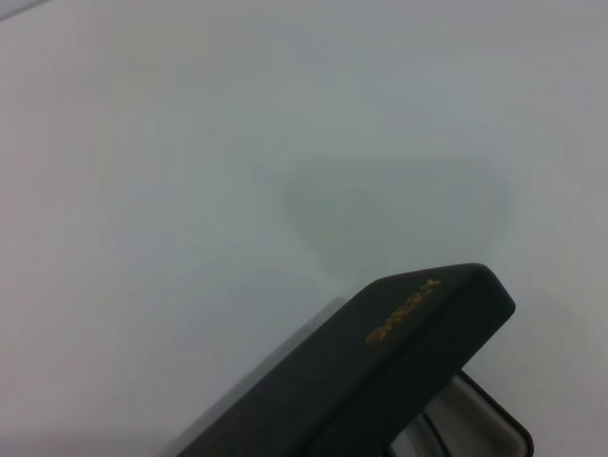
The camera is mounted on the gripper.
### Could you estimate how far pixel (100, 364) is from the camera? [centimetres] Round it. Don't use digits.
twenty-three centimetres

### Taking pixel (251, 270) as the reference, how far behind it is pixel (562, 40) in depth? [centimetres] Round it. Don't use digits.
nine centimetres

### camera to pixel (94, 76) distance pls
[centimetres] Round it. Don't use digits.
twenty-nine centimetres

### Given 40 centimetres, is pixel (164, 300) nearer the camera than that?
yep

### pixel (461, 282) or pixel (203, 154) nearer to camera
pixel (461, 282)

